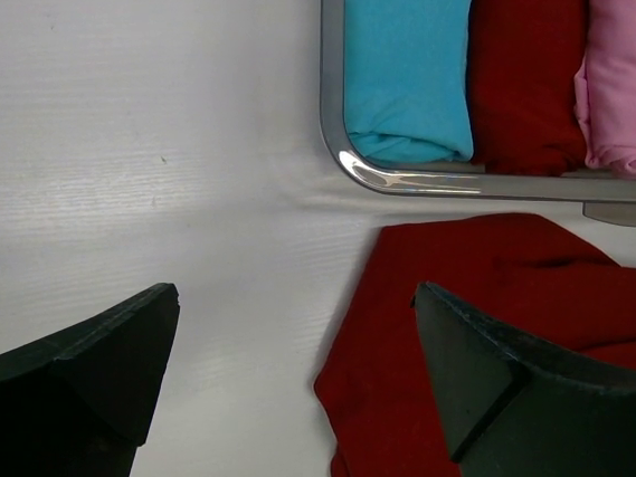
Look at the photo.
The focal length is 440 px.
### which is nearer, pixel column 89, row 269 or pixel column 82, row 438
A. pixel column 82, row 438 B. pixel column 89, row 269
A

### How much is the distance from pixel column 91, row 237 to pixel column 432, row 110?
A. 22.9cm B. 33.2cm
A

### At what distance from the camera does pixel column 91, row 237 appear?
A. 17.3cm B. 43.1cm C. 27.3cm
C

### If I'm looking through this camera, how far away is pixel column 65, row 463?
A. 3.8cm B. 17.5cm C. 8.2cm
C

